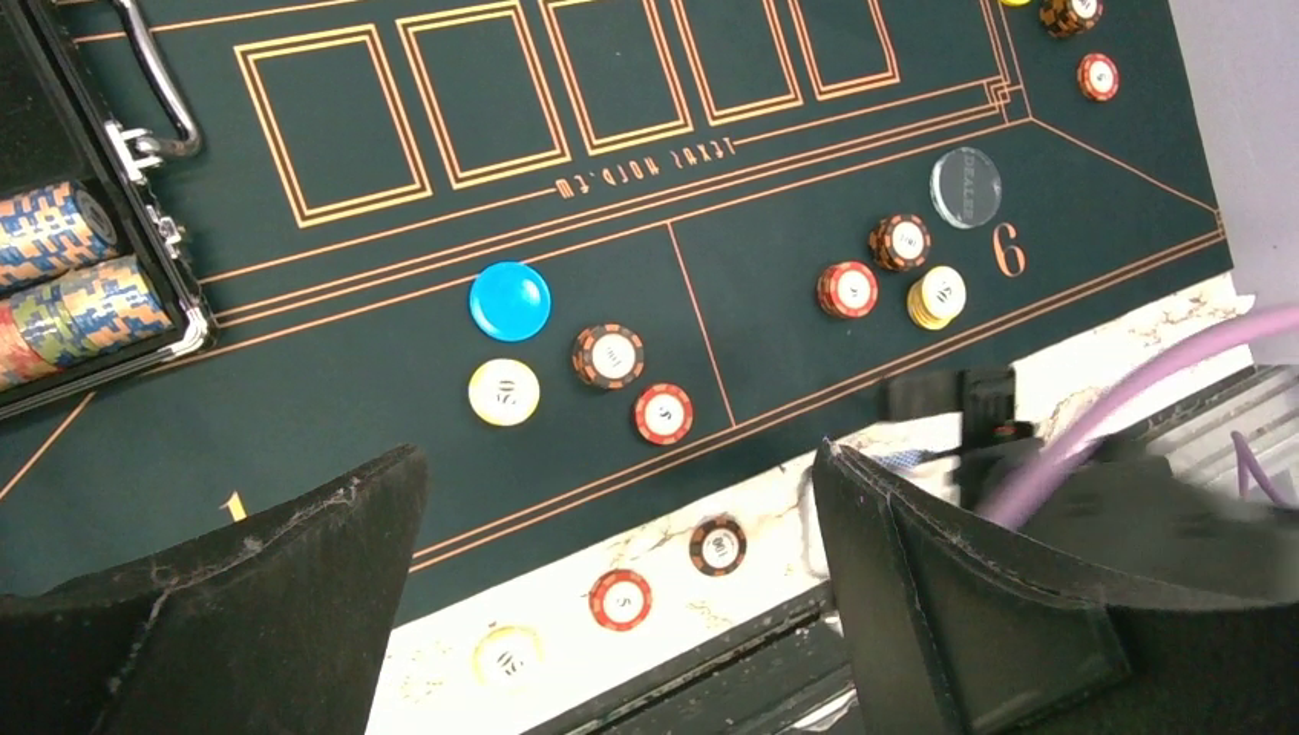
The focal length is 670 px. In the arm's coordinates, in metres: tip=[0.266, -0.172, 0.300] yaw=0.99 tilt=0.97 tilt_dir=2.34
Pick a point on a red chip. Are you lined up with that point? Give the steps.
Red chip: pixel (619, 597)
Where the gripper would land if lowered straight down: (501, 431)
Gap right in the image ≈ 0.078 m
Gap up in the image ≈ -0.110 m
Image right, in the arm's axes = (cos(yaw), sin(yaw)) = (cos(0.99), sin(0.99)) = (0.549, 0.836)
Image up, in the arm's axes = (-sin(yaw), cos(yaw)) = (-0.836, 0.549)
Move = gap right * image right + gap up * image up = 0.078 * (0.549, 0.836) + (-0.110) * (-0.836, 0.549) = (0.135, 0.005) m
Goal = tip + move = (0.266, -0.172) + (0.135, 0.005) = (0.401, -0.167) m
Distance to move = sqrt(0.135^2 + 0.005^2) = 0.135 m
Lined up (within 0.02 m)? 0.135 >= 0.02, so no
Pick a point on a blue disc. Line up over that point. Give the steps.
Blue disc: pixel (507, 291)
Where the gripper would land if lowered straight down: (501, 431)
Gap right in the image ≈ 0.002 m
Gap up in the image ≈ 0.088 m
Image right, in the arm's axes = (cos(yaw), sin(yaw)) = (cos(0.99), sin(0.99)) = (0.549, 0.836)
Image up, in the arm's axes = (-sin(yaw), cos(yaw)) = (-0.836, 0.549)
Move = gap right * image right + gap up * image up = 0.002 * (0.549, 0.836) + 0.088 * (-0.836, 0.549) = (-0.072, 0.050) m
Goal = tip + move = (0.266, -0.172) + (-0.072, 0.050) = (0.194, -0.122) m
Distance to move = sqrt((-0.072)^2 + 0.050^2) = 0.088 m
Lined up before moving (within 0.02 m)? 0.088 >= 0.02, so no
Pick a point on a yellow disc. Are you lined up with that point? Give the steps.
Yellow disc: pixel (503, 383)
Where the gripper would land if lowered straight down: (501, 431)
Gap right in the image ≈ -0.001 m
Gap up in the image ≈ 0.029 m
Image right, in the arm's axes = (cos(yaw), sin(yaw)) = (cos(0.99), sin(0.99)) = (0.549, 0.836)
Image up, in the arm's axes = (-sin(yaw), cos(yaw)) = (-0.836, 0.549)
Move = gap right * image right + gap up * image up = -0.001 * (0.549, 0.836) + 0.029 * (-0.836, 0.549) = (-0.025, 0.015) m
Goal = tip + move = (0.266, -0.172) + (-0.025, 0.015) = (0.241, -0.157) m
Distance to move = sqrt((-0.025)^2 + 0.015^2) = 0.029 m
Lined up (within 0.02 m)? 0.029 >= 0.02, so no
